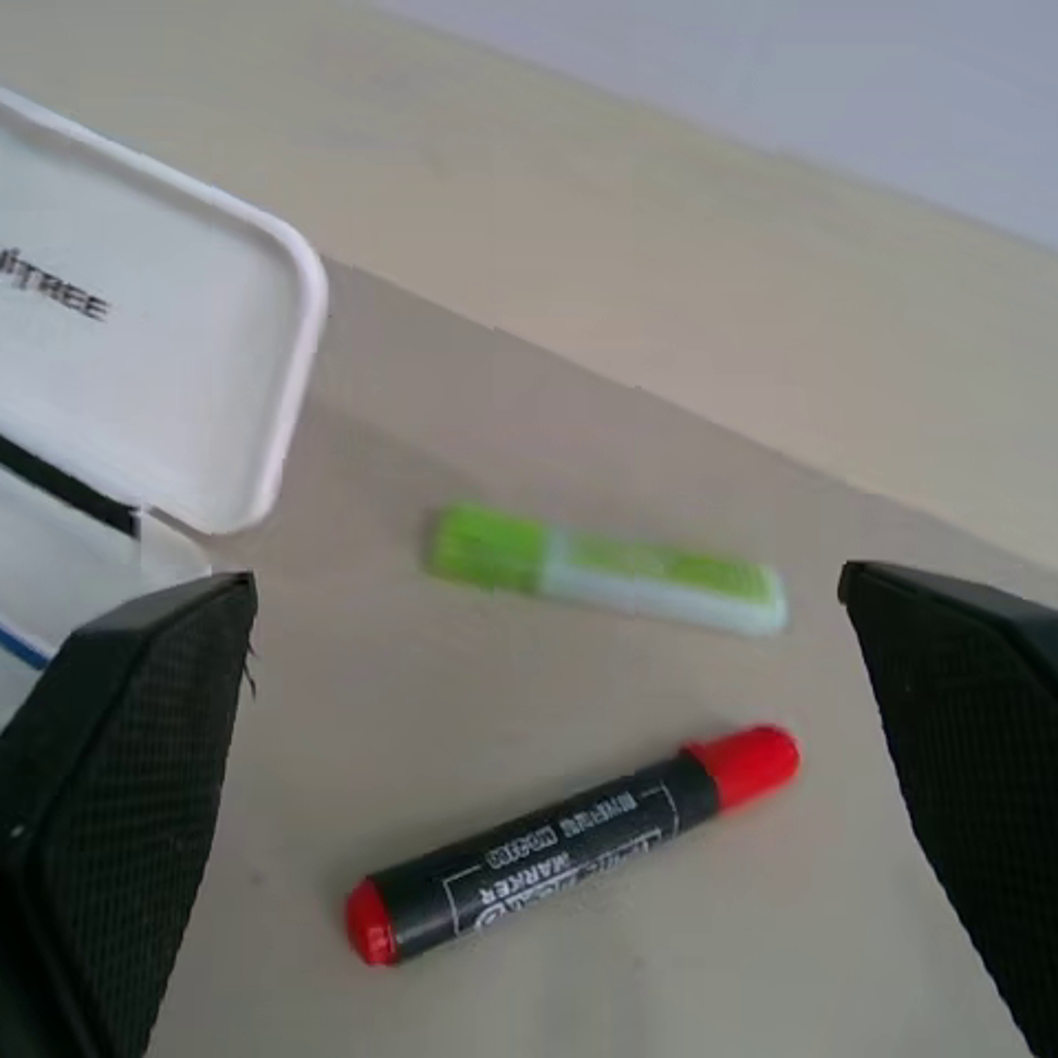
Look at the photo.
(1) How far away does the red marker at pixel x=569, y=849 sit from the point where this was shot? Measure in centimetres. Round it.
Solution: 20 centimetres.
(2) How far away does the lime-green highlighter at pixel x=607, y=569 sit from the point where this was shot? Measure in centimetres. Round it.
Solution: 27 centimetres.
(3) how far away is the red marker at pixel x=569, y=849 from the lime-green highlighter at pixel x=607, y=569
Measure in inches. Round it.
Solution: 4 inches.
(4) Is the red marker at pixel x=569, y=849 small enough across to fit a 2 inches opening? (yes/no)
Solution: Yes.
